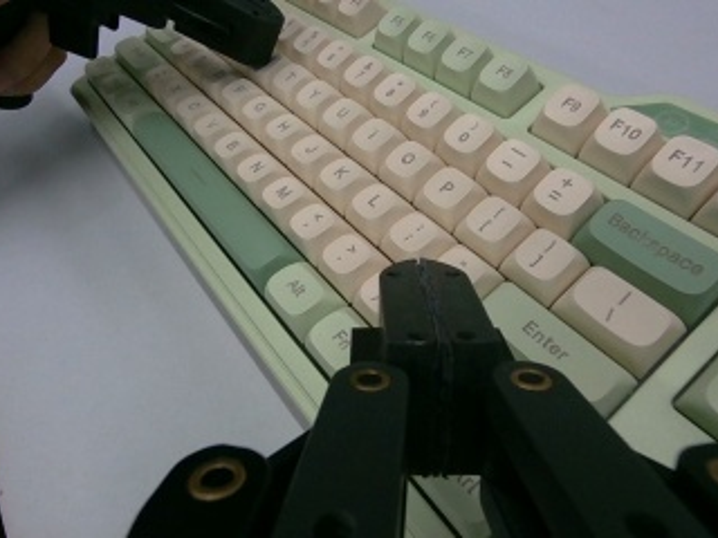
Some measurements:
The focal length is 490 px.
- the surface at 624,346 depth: 11 cm
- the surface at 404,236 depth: 15 cm
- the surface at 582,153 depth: 15 cm
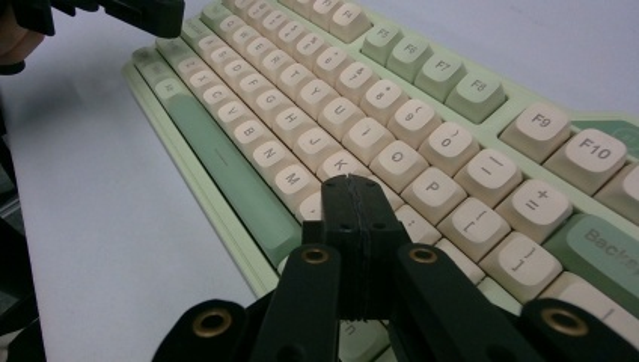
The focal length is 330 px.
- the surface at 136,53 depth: 22 cm
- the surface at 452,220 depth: 12 cm
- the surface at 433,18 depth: 23 cm
